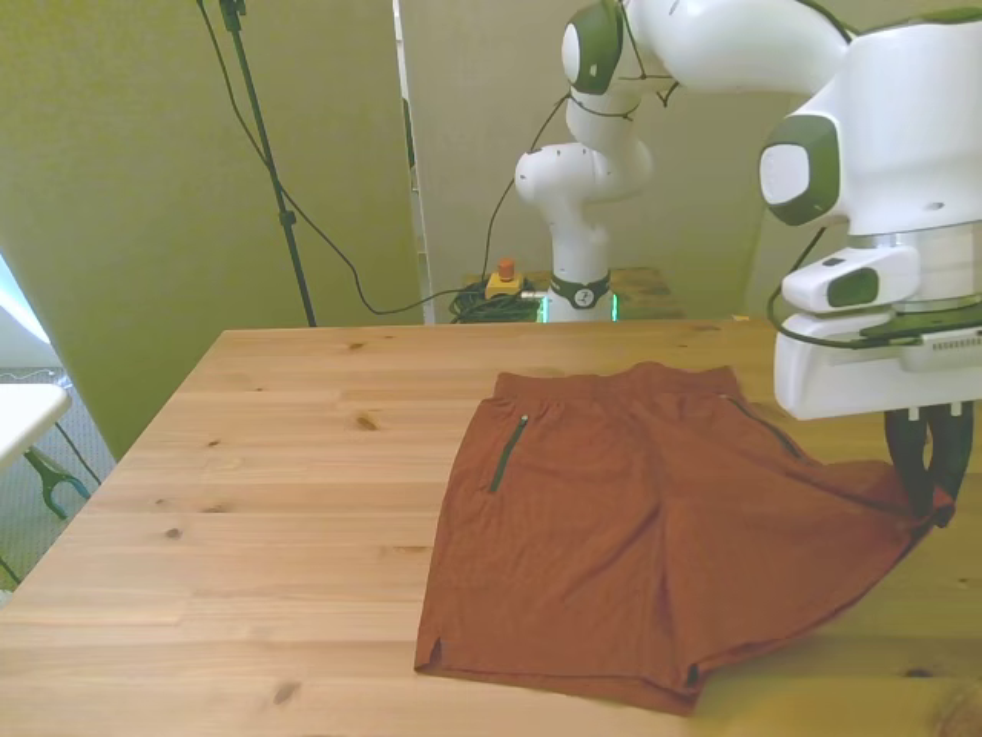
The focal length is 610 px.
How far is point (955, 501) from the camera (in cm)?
43.9
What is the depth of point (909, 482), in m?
0.452
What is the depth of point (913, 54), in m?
0.360
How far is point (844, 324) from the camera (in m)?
0.407
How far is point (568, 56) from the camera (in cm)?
74.8
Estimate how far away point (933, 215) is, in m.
0.372
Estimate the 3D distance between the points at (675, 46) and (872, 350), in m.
0.361
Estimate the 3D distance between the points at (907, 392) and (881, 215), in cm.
12.3
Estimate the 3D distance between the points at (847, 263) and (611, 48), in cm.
43.1
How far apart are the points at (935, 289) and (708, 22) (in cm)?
34.1
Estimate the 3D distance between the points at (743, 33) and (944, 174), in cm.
28.0
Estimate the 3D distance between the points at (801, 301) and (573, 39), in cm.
48.8
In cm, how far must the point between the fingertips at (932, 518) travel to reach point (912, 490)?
2.8
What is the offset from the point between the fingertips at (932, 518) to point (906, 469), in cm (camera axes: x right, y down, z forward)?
-2.3, -3.8, -0.5
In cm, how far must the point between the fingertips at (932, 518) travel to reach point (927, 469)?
4.7
